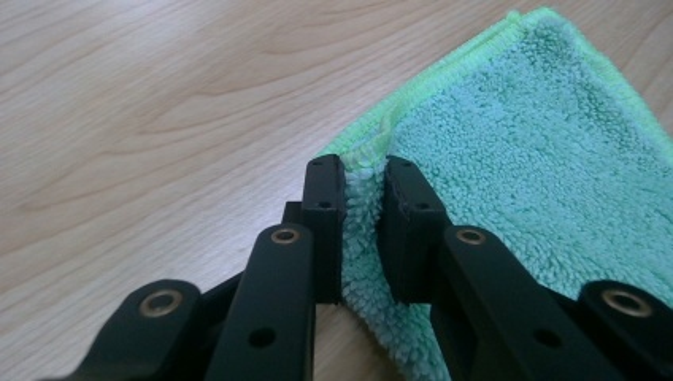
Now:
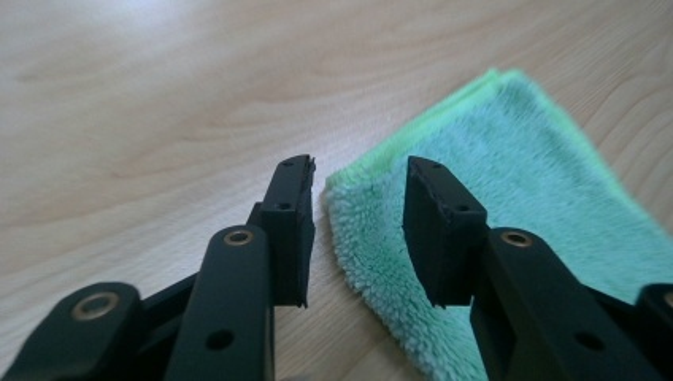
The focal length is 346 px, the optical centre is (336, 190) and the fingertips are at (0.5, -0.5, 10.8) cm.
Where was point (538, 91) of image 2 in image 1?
[574, 35]
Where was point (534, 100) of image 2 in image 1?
[568, 47]
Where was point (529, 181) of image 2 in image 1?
[558, 149]
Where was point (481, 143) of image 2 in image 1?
[496, 104]
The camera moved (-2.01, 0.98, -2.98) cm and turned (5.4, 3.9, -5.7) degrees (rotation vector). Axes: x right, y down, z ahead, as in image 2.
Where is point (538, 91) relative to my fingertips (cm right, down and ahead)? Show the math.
Match in image 1: (574, 35)
Lens distortion: small
Without the rotation = (574, 35) rotated by (-5.4, -3.9, 5.7) degrees = (545, 99)
Disparity in y = 99 − 91 = 8 px, too small to triangulate
Depth by eye ≈ 17.2 cm
Right of the camera ≈ 10.2 cm
Down from the camera ≈ -5.0 cm
From the fingertips = (right, down, depth) − fingertips = (10.2, -5.0, 17.2) − (0.5, -0.5, 10.8) = (9.7, -4.5, 6.4) cm
Is that point where the fingertips would close? no
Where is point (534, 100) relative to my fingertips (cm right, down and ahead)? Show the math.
Match in image 1: (568, 47)
Lens distortion: small
Without the rotation = (568, 47) rotated by (-5.4, -3.9, 5.7) degrees = (540, 109)
Disparity in y = 109 − 100 = 9 px, too small to triangulate
Depth by eye ≈ 16.9 cm
Right of the camera = (x − centre x) × depth ÷ focal length = (534 − 336) × 16.9 ÷ 346 = 9.7 cm
Down from the camera = (y − centre y) × depth ÷ focal length = (100 − 190) × 16.9 ÷ 346 = -4.4 cm
From the fingertips = (right, down, depth) − fingertips = (9.7, -4.4, 16.9) − (0.5, -0.5, 10.8) = (9.2, -3.9, 6.1) cm
Is that point where the fingertips would close? no
